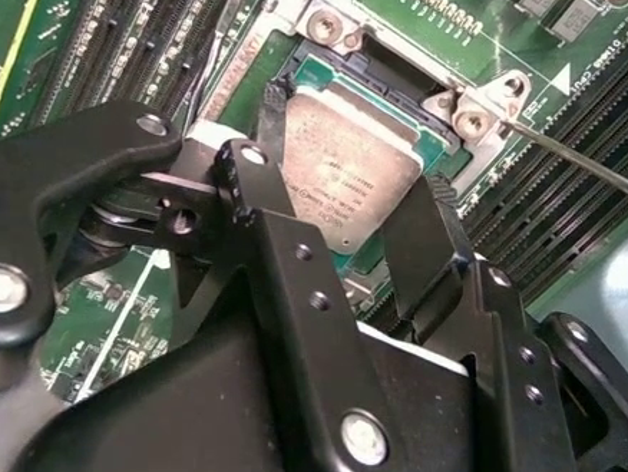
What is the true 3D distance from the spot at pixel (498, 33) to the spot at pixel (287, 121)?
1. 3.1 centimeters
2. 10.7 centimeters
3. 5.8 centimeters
3
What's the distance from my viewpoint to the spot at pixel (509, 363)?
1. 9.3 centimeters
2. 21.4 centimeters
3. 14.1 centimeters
1
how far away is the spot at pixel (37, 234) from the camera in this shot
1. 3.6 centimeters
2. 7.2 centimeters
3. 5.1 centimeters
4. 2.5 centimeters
2
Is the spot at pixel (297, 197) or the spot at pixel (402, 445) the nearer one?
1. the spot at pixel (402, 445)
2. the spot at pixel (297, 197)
1
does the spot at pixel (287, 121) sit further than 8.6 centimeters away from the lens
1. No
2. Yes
2
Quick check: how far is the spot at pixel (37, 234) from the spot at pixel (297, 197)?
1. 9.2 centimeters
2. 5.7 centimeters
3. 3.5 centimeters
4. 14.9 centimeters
1
